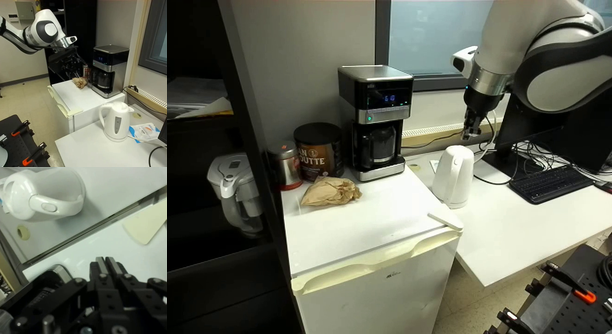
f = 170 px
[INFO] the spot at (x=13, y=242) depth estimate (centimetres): 81
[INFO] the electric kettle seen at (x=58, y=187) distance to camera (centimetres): 47
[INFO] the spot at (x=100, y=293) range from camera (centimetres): 10
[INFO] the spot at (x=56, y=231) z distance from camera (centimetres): 69
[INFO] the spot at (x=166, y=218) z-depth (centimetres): 38
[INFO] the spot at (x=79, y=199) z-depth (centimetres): 50
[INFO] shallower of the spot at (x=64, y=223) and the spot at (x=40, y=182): spot at (x=40, y=182)
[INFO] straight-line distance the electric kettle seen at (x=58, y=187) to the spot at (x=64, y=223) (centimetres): 21
